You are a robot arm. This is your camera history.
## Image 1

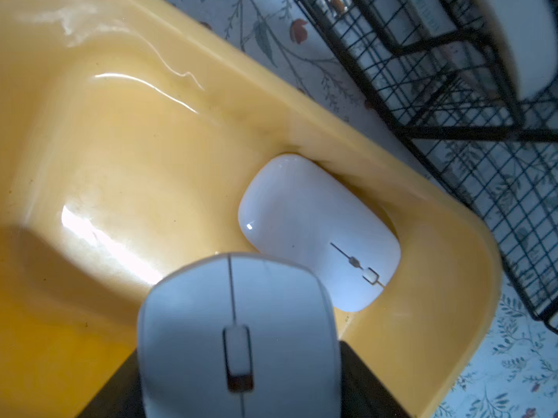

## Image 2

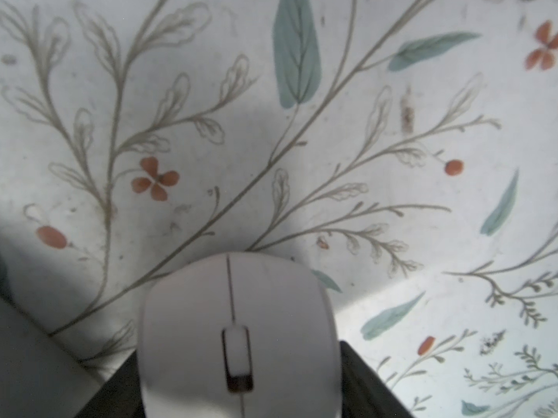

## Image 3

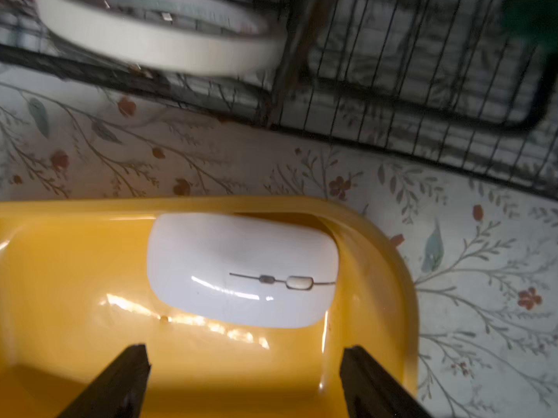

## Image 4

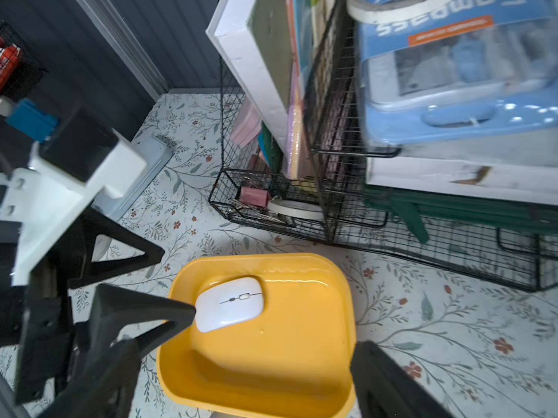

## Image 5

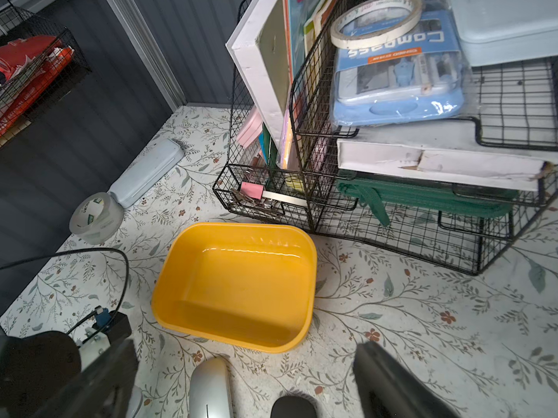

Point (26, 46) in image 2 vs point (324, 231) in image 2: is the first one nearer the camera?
yes
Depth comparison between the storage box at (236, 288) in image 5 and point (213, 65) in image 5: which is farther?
point (213, 65) in image 5
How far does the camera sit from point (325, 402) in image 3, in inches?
7.0
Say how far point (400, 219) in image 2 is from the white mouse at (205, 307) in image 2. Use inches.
3.0
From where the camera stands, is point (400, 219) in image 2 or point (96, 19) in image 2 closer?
point (96, 19) in image 2
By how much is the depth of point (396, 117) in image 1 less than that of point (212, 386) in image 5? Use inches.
6.9
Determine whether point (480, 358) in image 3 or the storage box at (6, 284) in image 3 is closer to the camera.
storage box at (6, 284) in image 3
